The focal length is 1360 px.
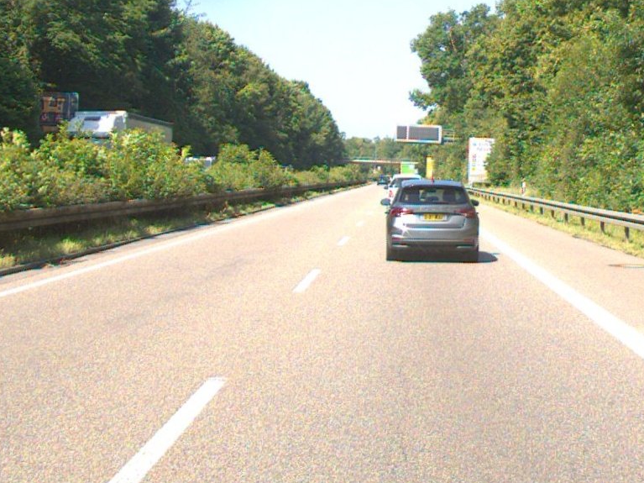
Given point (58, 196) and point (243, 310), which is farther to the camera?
point (58, 196)

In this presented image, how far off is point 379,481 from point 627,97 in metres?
38.0

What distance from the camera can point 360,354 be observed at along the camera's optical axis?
461 inches

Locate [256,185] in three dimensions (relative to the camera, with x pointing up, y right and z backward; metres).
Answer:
(2.50, -3.01, -63.45)

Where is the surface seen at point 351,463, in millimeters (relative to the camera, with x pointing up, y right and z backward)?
(-1118, 159, -7263)

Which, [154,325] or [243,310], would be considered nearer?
[154,325]

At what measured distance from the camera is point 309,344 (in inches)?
485

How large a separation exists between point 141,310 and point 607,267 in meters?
10.2

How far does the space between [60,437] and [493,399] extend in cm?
297

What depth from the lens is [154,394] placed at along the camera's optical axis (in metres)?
9.58

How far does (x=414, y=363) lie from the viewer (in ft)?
36.1

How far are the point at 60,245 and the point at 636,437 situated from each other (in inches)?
704

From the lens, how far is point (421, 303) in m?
16.3

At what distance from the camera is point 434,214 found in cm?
2337

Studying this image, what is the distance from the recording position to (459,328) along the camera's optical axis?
13725mm

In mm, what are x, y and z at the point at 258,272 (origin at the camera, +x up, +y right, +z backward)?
(-452, -977, -21231)

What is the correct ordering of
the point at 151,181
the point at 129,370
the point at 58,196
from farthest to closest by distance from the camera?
the point at 151,181
the point at 58,196
the point at 129,370

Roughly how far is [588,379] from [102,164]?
2182 cm

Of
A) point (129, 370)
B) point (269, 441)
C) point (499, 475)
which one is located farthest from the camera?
point (129, 370)

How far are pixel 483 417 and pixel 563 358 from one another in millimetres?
3084

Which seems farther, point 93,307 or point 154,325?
point 93,307

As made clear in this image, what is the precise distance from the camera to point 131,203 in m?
33.2

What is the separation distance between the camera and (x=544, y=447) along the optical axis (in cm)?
765
